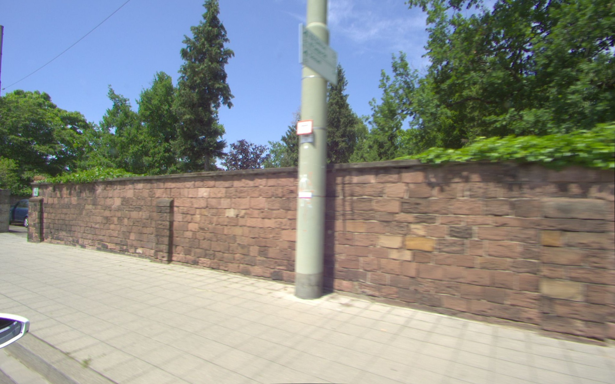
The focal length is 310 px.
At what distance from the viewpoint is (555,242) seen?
3393 millimetres

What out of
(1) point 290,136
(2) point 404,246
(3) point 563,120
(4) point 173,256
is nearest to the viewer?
(2) point 404,246

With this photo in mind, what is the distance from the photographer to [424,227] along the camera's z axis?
13.8 feet

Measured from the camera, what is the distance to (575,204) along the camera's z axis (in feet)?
11.1

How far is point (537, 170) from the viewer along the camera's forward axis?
360cm

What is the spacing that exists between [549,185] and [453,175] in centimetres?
99

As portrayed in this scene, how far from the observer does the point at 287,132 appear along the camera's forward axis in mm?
25080

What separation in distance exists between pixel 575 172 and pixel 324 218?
3.00 m

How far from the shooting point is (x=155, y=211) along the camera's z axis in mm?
7559

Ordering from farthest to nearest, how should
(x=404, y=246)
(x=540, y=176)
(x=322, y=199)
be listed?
(x=322, y=199)
(x=404, y=246)
(x=540, y=176)

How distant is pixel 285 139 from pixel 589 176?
2240 centimetres

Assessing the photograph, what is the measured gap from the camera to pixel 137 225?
26.2 feet

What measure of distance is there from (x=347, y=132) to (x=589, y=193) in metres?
25.4

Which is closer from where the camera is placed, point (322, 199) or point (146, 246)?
point (322, 199)

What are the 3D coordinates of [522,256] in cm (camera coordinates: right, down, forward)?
(247, 64, 362)

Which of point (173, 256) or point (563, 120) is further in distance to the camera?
point (563, 120)

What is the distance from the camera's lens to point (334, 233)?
4941 mm

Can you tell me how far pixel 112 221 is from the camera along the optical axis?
340 inches

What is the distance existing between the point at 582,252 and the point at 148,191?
8.15m

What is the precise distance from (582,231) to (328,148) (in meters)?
3.12

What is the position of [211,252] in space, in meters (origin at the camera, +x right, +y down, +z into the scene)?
(-1.97, 1.07, 6.42)

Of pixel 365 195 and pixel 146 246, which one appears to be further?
pixel 146 246

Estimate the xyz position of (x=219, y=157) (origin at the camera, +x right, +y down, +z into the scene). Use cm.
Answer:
(-449, -199, 1601)
